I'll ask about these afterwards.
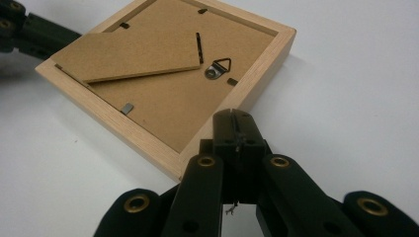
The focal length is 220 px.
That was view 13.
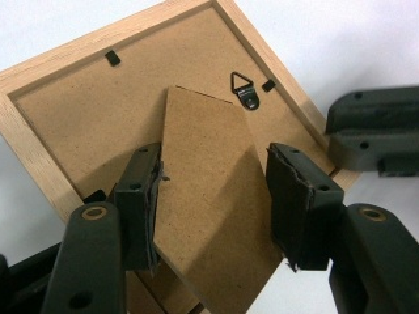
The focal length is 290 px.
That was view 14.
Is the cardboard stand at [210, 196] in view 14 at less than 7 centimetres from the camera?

No.

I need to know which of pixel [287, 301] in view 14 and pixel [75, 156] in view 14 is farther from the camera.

Pixel [287, 301] in view 14.

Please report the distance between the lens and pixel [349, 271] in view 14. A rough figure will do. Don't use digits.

Seven centimetres.

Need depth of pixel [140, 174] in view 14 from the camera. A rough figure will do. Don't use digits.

Seven centimetres.

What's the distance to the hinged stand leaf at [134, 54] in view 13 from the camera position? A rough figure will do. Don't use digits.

Twelve centimetres.

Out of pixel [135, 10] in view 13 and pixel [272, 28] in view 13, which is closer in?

Pixel [272, 28] in view 13.

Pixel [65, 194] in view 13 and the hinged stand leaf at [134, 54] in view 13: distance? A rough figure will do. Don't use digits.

Nine centimetres.

